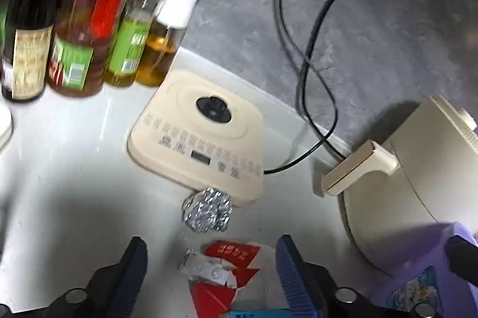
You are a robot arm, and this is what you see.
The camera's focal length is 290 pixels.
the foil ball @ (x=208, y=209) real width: 5.4 centimetres.
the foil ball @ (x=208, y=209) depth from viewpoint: 28.4 centimetres.
